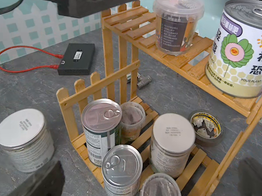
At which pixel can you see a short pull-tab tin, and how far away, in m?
(123, 169), 0.371 m

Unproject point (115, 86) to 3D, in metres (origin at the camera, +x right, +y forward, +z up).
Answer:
(-0.050, 0.638, 0.042)

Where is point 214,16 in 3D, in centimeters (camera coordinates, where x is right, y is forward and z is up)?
(26.1, 52.9, 23.9)

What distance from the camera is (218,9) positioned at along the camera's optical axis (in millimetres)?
512

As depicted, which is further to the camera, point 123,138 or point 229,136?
point 229,136

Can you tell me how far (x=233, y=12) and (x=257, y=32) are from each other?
0.109 feet

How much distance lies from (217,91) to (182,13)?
0.331ft

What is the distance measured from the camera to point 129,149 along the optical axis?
15.56 inches

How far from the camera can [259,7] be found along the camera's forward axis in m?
0.189

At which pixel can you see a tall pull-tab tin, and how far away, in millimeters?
(101, 126), 357 millimeters

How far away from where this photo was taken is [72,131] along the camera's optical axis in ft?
1.510

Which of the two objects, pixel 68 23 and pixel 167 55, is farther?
pixel 68 23

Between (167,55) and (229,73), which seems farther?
(167,55)

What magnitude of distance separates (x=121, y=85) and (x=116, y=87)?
13.7cm

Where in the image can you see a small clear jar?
(132, 120)

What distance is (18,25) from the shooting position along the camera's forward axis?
2.330 ft

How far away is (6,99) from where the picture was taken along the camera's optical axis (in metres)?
0.590

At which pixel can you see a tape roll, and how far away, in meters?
[207,127], 0.514 meters

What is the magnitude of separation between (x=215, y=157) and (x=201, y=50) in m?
0.301

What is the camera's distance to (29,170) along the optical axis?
44.6 cm

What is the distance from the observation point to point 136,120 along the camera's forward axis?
0.444 metres
